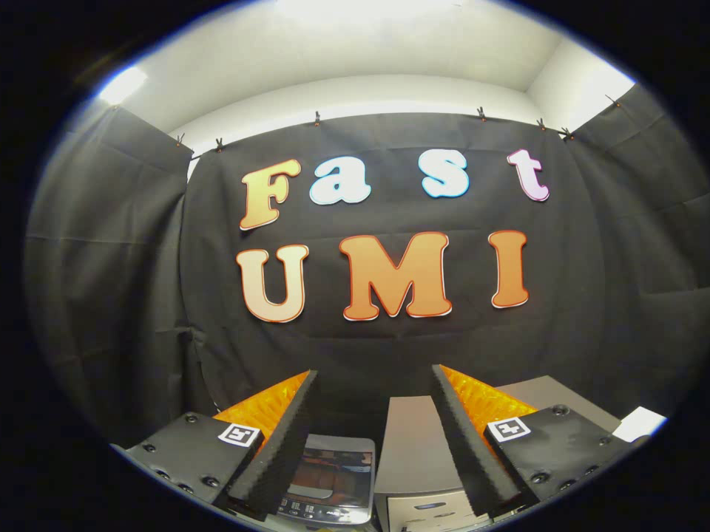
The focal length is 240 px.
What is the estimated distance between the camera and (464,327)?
0.74 meters

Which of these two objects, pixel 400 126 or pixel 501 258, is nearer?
pixel 501 258

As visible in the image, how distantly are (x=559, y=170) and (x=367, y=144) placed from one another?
0.91 metres

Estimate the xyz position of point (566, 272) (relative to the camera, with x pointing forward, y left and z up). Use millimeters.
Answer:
(671, -846, -25)

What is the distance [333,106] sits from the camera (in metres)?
0.97

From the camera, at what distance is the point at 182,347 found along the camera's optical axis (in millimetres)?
741

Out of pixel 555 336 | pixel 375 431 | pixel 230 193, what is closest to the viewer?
pixel 555 336

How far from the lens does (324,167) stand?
88.8cm

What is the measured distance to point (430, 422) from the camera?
355 mm

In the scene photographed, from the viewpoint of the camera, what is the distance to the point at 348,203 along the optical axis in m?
0.85

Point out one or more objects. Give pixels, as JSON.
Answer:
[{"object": "small washing machine", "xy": [331, 480]}, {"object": "white sheet", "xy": [638, 423]}, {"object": "white ceiling", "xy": [368, 52]}, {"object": "black cloth wall", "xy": [117, 281]}, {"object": "grey box-like cabinet", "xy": [416, 451]}]

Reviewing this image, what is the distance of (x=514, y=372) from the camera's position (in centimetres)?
68.1

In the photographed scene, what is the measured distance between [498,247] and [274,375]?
1051mm

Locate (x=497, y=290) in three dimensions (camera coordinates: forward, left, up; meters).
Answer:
(0.725, -0.496, -0.099)

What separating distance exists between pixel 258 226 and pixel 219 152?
26.00 inches

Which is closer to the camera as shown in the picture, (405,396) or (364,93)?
(405,396)

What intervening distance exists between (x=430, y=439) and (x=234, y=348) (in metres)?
0.90

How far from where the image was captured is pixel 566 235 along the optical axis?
0.68 meters
